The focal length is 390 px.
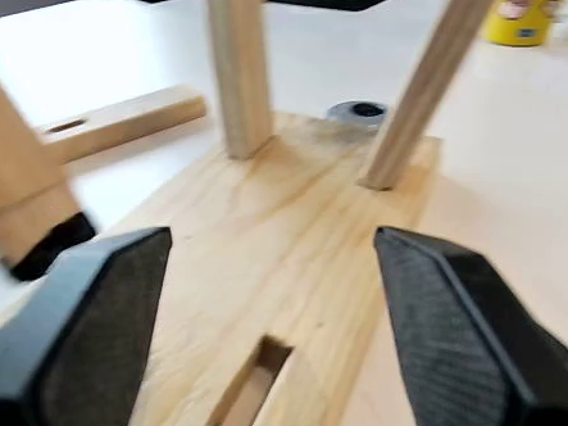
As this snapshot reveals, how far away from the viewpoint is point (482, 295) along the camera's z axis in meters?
0.065

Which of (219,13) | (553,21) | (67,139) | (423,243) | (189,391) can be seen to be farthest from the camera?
(553,21)

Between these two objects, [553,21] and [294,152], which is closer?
[294,152]

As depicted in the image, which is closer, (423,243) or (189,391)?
(423,243)

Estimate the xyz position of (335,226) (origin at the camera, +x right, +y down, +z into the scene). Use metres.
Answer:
(0.024, 0.007, 0.189)

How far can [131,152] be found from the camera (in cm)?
30.3

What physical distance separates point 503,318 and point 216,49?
196 mm

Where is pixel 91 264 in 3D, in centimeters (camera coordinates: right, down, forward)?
(-3.4, 0.9, 6.7)

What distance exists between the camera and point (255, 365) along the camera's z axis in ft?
0.445

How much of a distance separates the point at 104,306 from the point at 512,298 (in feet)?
0.221

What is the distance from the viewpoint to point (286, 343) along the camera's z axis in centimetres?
13.5

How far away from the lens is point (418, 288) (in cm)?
7.8

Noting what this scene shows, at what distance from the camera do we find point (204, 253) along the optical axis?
0.173 meters

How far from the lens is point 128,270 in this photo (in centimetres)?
7.4

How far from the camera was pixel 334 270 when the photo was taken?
0.165m

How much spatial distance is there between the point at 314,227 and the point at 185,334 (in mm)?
80

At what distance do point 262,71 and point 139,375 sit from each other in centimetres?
19.4

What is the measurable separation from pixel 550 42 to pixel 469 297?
0.535m

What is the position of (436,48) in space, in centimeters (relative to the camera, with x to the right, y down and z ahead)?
(6.4, -7.0, 17.3)

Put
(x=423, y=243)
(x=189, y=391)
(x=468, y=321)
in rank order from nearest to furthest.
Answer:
1. (x=468, y=321)
2. (x=423, y=243)
3. (x=189, y=391)

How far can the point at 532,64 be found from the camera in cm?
41.7

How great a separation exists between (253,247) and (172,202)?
59 millimetres

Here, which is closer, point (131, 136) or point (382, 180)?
point (382, 180)
